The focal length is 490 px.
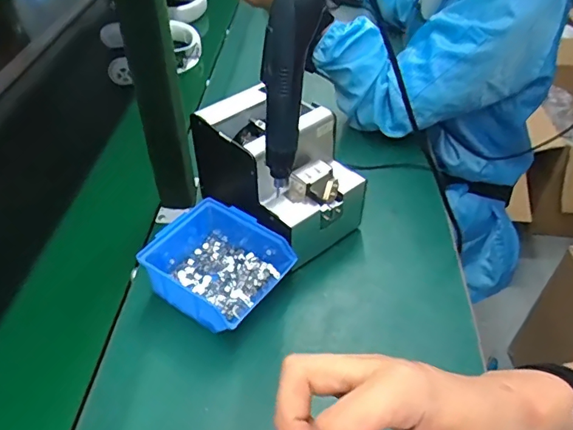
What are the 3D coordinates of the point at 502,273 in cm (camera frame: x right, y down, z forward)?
(48.0, 13.1, 111.9)

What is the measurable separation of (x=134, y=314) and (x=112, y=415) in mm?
118

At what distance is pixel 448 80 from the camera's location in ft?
2.469

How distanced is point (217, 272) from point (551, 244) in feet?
5.843

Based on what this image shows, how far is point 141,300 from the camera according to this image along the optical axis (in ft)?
1.876

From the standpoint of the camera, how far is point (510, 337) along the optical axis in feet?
5.381

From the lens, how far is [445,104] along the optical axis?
0.783 meters

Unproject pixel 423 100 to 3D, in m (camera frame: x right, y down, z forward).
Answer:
(0.211, -0.178, 0.771)

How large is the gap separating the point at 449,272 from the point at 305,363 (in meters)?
0.400

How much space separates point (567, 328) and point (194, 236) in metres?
1.150

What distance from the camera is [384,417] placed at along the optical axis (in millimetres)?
248

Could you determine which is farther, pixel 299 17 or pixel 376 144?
pixel 376 144

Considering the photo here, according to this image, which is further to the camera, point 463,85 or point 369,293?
point 463,85

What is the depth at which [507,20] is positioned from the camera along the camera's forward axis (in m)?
0.718

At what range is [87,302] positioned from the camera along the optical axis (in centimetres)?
69.1

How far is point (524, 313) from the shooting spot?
1.668 meters

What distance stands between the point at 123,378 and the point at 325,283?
254mm

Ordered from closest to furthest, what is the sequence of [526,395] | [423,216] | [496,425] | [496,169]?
[496,425]
[526,395]
[423,216]
[496,169]

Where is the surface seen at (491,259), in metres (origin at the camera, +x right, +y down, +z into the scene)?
(0.449, 0.097, 1.101)

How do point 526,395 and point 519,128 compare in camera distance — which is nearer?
point 526,395

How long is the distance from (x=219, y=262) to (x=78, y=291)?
0.242 meters

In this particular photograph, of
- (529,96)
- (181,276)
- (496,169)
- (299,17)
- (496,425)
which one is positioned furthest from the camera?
(496,169)

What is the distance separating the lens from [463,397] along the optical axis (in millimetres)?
270
